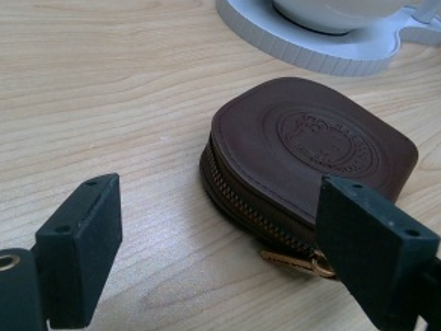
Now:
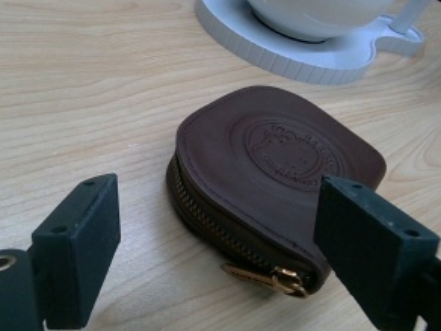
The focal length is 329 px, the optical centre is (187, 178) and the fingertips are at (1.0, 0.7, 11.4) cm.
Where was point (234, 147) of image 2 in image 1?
[268, 135]
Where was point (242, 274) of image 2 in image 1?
[279, 259]
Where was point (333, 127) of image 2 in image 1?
[363, 117]
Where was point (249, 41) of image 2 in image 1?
[273, 35]
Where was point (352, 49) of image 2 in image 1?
[376, 40]
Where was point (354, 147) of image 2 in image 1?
[385, 135]
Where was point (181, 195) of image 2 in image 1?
[218, 183]
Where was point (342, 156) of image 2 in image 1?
[374, 144]
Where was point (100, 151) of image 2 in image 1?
[134, 144]
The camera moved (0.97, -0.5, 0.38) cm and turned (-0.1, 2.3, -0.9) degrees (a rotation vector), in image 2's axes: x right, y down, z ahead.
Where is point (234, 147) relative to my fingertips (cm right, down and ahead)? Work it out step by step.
Same point in image 1: (268, 135)
Lens distortion: small
Without the rotation = (268, 135) rotated by (0.1, -2.3, 0.9) degrees = (255, 136)
Parallax in x = 255 - 234 = 21 px
Pixels from centre = 255 - 187 = 68 px
Depth = (focal length · move right - pixels from centre · move ahead) / parallax = (329 · 0.97 - 68 · 0.38) / 21 = (319.13 - 25.84) / 21 = 293.29 / 21 = 14.0 cm
Right of the camera = (x - centre x) · depth / focal length = (234 - 187) · 14.0 / 329 = 2.0 cm
Down from the camera = (y - centre y) · depth / focal length = (147 - 178) · 14.0 / 329 = -1.3 cm
Offset = (right, down, depth) - fingertips = (2.0, -1.3, 14.0) - (1.0, 0.7, 11.4) = (1.0, -2.0, 2.6) cm
Between the fingers? no
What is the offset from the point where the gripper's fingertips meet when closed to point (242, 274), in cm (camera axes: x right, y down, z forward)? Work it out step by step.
Same point in image 1: (279, 259)
Lens distortion: small
Without the rotation = (279, 259) rotated by (0.1, -2.3, 0.9) degrees = (264, 259)
Parallax in x = 264 - 242 = 22 px
Pixels from centre = 264 - 187 = 77 px
Depth = (focal length · move right - pixels from centre · move ahead) / parallax = (329 · 0.97 - 77 · 0.38) / 22 = (319.13 - 29.26) / 22 = 289.87 / 22 = 13.2 cm
Right of the camera = (x - centre x) · depth / focal length = (242 - 187) · 13.2 / 329 = 2.2 cm
Down from the camera = (y - centre y) · depth / focal length = (274 - 178) · 13.2 / 329 = 3.9 cm
Offset = (right, down, depth) - fingertips = (2.2, 3.9, 13.2) - (1.0, 0.7, 11.4) = (1.2, 3.2, 1.8) cm
Between the fingers? no
